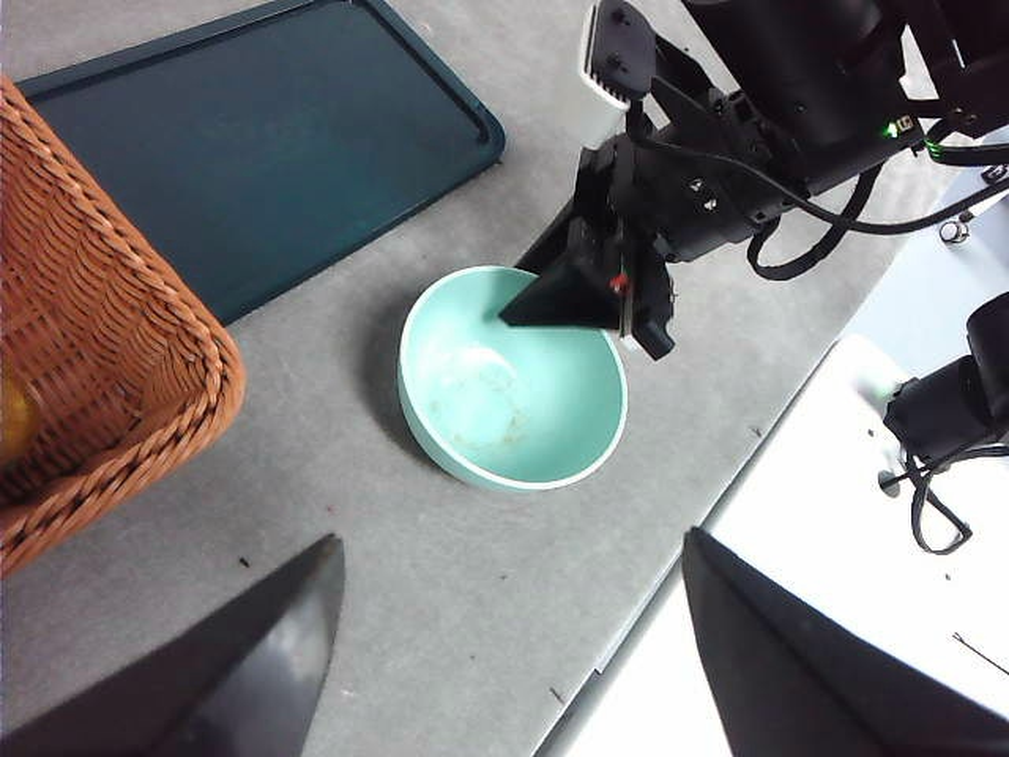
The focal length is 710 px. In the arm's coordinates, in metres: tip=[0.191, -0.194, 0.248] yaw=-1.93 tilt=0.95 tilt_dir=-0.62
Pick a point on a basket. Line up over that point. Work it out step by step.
Basket: pixel (93, 317)
Going straight down, the gripper lands at: (341, 710)
Offset right in the image ≈ -0.130 m
Offset up in the image ≈ 0.146 m
Image right, in the arm's axes = (cos(yaw), sin(yaw)) = (cos(-1.93), sin(-1.93)) = (-0.352, -0.936)
Image up, in the arm's axes = (-sin(yaw), cos(yaw)) = (0.936, -0.352)
Move = offset right × image right + offset up × image up = -0.130 × (-0.352, -0.936) + 0.146 × (0.936, -0.352) = (0.182, 0.070) m
Goal = tip + move = (0.191, -0.194) + (0.182, 0.070) = (0.373, -0.124) m
Distance to move = √(0.182² + 0.070²) = 0.195 m
Lined up before the move (within 0.02 m)? 0.195 ≥ 0.02, so no
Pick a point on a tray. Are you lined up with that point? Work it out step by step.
Tray: pixel (253, 142)
Going straight down, the gripper lands at: (341, 710)
Offset right in the image ≈ -0.089 m
Offset up in the image ≈ 0.289 m
Image right, in the arm's axes = (cos(yaw), sin(yaw)) = (cos(-1.93), sin(-1.93)) = (-0.352, -0.936)
Image up, in the arm's axes = (-sin(yaw), cos(yaw)) = (0.936, -0.352)
Move = offset right × image right + offset up × image up = -0.089 × (-0.352, -0.936) + 0.289 × (0.936, -0.352) = (0.302, -0.018) m
Goal = tip + move = (0.191, -0.194) + (0.302, -0.018) = (0.493, -0.212) m
Distance to move = √(0.302² + (-0.018)²) = 0.303 m
Lined up (within 0.02 m)? 0.303 ≥ 0.02, so no
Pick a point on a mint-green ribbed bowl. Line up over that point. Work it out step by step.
Mint-green ribbed bowl: pixel (513, 404)
Going straight down, the gripper lands at: (341, 710)
Offset right in the image ≈ 0.075 m
Offset up in the image ≈ 0.159 m
Image right, in the arm's axes = (cos(yaw), sin(yaw)) = (cos(-1.93), sin(-1.93)) = (-0.352, -0.936)
Image up, in the arm's axes = (-sin(yaw), cos(yaw)) = (0.936, -0.352)
Move = offset right × image right + offset up × image up = 0.075 × (-0.352, -0.936) + 0.159 × (0.936, -0.352) = (0.122, -0.126) m
Goal = tip + move = (0.191, -0.194) + (0.122, -0.126) = (0.313, -0.320) m
Distance to move = √(0.122² + (-0.126)²) = 0.175 m
Lined up before the move (within 0.02 m)? 0.175 ≥ 0.02, so no
